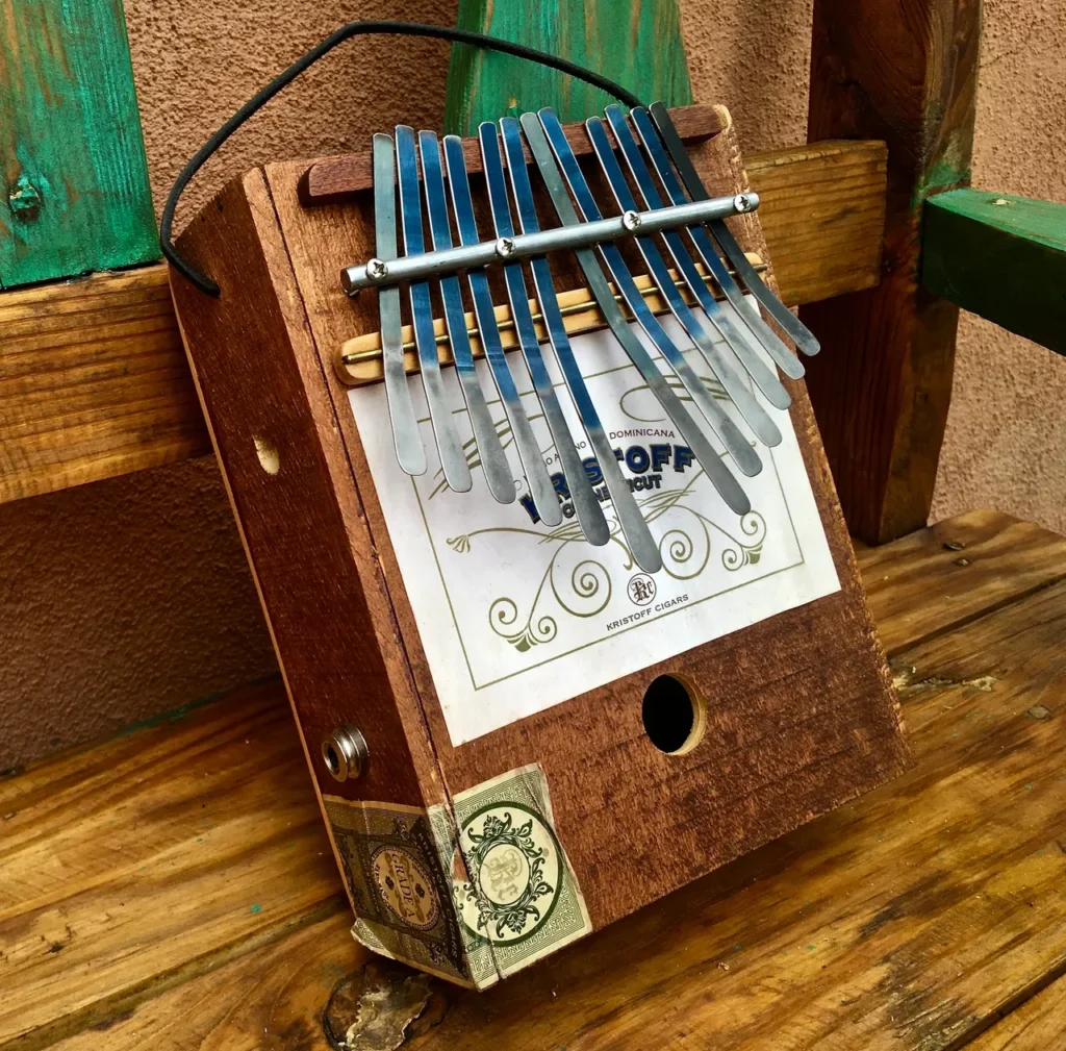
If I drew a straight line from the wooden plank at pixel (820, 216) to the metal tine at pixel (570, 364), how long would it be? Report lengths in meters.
0.227
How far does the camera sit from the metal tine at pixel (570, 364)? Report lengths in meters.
0.511
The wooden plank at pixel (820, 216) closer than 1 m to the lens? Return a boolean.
true
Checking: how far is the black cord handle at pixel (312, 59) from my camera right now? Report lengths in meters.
0.545
